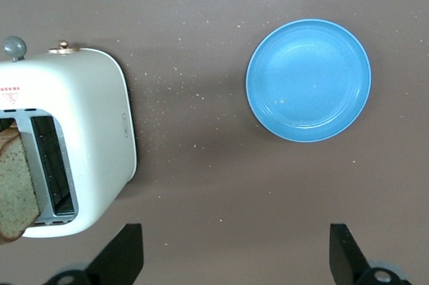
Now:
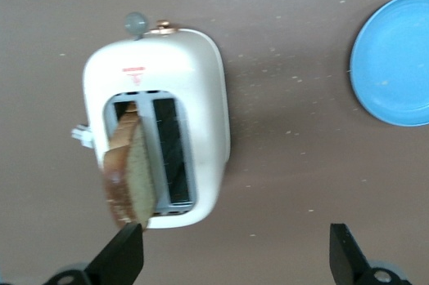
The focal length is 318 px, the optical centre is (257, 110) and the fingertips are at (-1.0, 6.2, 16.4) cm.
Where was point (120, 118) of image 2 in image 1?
out of view
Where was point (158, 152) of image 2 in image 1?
[40, 165]
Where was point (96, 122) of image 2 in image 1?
out of view
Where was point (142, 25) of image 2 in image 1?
[20, 48]
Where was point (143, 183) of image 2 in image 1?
[16, 194]
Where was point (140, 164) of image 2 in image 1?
[13, 177]
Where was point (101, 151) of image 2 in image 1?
out of view
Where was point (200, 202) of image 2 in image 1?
[80, 213]
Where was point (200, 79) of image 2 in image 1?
[78, 99]
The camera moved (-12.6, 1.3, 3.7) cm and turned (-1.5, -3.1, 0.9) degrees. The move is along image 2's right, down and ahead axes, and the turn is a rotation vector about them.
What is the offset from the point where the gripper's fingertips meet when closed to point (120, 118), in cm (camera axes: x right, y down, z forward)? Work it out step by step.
Match in image 1: out of view, so can't triangulate
Depth ≈ 34.2 cm
Right of the camera = (x - centre x) · depth / focal length = (120 - 257) · 34.2 / 318 = -14.7 cm
Down from the camera = (y - centre y) · depth / focal length = (118 - 110) · 34.2 / 318 = 0.9 cm
Offset = (right, down, depth) - fingertips = (-14.7, 0.9, 34.2) - (-1.0, 6.2, 16.4) = (-13.7, -5.3, 17.8) cm
Would the fingertips close on that exact spot? no
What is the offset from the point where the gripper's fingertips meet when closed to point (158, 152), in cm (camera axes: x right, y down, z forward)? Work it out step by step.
Match in image 1: (40, 165)
Lens distortion: small
Corrected for the turn = (40, 165) rotated by (1.5, 3.1, -0.9) degrees = (66, 158)
Disparity in x = 66 - 158 = -92 px
Pixels from centre = 66 - 257 = -191 px
Depth = (focal length · move right - pixels from centre · move ahead) / disparity = (318 · (-12.6) - (-191) · 3.7) / (-92) = (-4006.8 - (-706.7)) / (-92) = -3300.1 / (-92) = 35.9 cm
Right of the camera = (x - centre x) · depth / focal length = (158 - 257) · 35.9 / 318 = -11.2 cm
Down from the camera = (y - centre y) · depth / focal length = (152 - 110) · 35.9 / 318 = 4.7 cm
Offset = (right, down, depth) - fingertips = (-11.2, 4.7, 35.9) - (-1.0, 6.2, 16.4) = (-10.2, -1.5, 19.5) cm
Would the fingertips close on that exact spot? no
